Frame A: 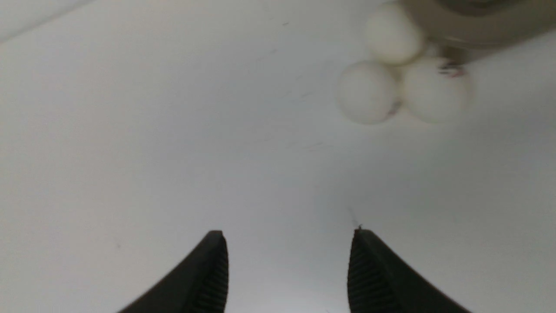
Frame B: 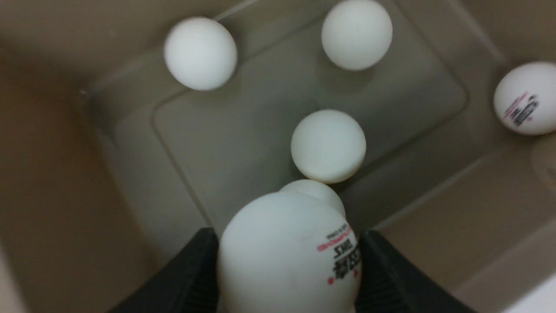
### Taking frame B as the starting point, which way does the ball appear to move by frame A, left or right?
right

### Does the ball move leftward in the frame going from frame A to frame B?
yes

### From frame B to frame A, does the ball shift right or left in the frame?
right

